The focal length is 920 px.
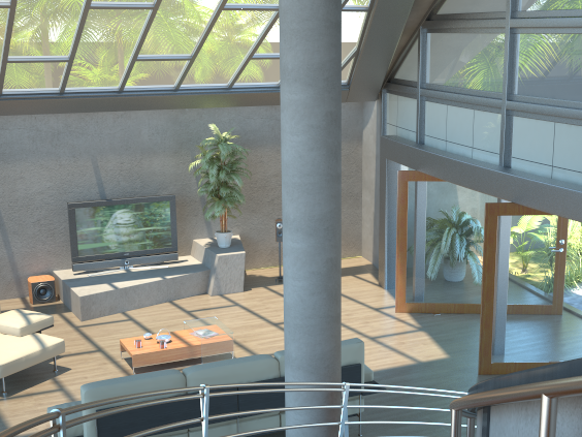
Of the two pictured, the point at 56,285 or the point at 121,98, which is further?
the point at 56,285

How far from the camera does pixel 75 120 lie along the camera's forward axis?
13463 millimetres

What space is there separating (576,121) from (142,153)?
6996 millimetres

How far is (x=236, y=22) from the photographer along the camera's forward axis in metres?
11.2

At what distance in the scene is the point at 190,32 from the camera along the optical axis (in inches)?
444

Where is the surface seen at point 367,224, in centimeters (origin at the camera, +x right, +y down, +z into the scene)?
(130, 11, 1542)

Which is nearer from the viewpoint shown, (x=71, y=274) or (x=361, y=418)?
(x=361, y=418)

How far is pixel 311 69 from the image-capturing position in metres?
5.55

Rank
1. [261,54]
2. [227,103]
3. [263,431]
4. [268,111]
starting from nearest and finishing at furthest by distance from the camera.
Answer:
[263,431] < [261,54] < [227,103] < [268,111]

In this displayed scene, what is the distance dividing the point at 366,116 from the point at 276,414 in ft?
25.4

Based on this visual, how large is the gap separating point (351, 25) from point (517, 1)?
258 centimetres

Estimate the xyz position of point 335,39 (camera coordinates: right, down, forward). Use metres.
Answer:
(0.27, -1.07, 5.58)

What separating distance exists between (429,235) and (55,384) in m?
5.23

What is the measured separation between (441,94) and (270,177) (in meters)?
3.90

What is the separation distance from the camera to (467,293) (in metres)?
12.4

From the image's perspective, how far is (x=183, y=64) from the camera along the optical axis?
39.6 feet

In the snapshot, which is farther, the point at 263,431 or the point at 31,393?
the point at 31,393

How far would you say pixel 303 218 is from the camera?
5733 millimetres

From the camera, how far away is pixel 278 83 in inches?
521

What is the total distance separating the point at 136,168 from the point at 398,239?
4213mm

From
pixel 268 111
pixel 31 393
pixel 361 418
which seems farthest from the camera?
pixel 268 111

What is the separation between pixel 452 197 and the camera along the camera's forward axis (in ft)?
40.0

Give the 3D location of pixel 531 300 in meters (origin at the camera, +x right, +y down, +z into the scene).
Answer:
(2.69, 0.91, 10.05)
